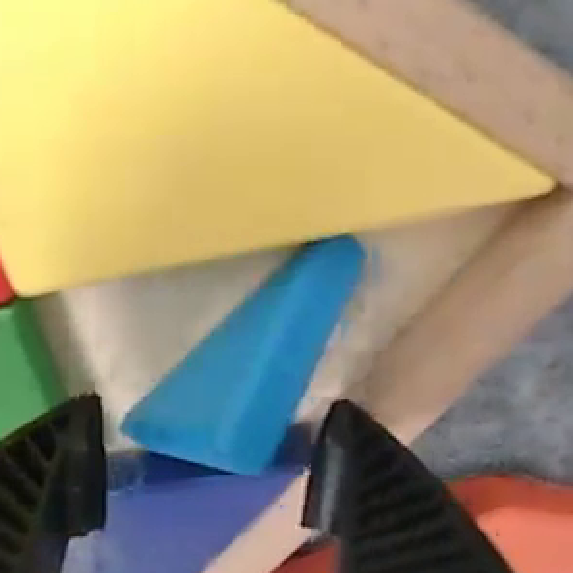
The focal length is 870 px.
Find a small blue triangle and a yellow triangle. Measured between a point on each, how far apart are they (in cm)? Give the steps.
Small blue triangle: pixel (222, 406), depth: about 10.9 cm
Yellow triangle: pixel (145, 114), depth: about 10.1 cm
Gap across the image: about 3.6 cm
Depth gap = 10.9 - 10.1 = 0.8 cm
Distance = sqrt(gap across the image^2 + depth gap^2) = sqrt(3.6^2 + 0.8^2) = 3.7 cm
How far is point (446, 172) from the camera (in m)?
0.105
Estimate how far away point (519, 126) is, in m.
0.102
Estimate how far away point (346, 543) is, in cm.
9.7
